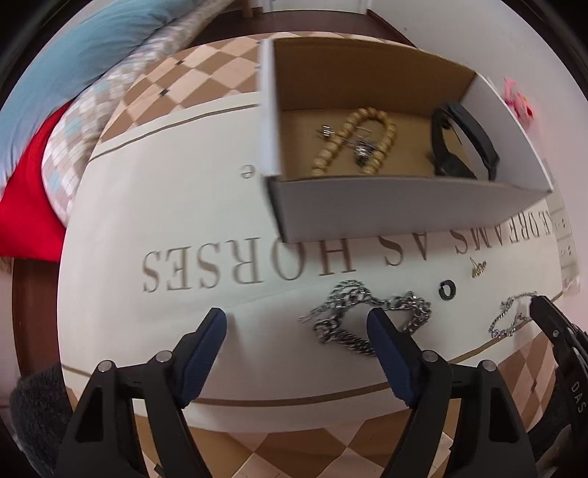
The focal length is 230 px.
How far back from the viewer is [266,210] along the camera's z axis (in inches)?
5.59

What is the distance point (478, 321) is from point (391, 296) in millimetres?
79

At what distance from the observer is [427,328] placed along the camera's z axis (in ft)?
0.394

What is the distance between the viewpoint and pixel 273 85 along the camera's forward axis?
0.083m

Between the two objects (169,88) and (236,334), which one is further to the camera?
(169,88)

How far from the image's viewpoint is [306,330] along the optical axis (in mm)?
123

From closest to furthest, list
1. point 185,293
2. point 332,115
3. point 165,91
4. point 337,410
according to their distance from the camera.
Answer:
1. point 337,410
2. point 185,293
3. point 332,115
4. point 165,91

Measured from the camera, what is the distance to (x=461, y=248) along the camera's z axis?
0.435 ft

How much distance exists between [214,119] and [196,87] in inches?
2.98

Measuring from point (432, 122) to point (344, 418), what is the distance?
205 mm

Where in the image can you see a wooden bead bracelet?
(353, 143)

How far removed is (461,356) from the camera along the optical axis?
0.113m

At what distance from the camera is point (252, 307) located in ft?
0.417

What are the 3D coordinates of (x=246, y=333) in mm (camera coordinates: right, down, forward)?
(-29, 48, 123)

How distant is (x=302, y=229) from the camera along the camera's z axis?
0.377 feet

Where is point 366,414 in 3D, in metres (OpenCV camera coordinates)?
(0.044, 0.102, 0.108)

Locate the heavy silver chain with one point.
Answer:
(351, 296)

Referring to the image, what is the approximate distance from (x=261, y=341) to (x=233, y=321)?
0.020 metres

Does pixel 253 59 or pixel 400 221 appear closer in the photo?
pixel 400 221

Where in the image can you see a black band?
(463,143)

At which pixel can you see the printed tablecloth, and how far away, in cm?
(146, 206), 14.6 cm
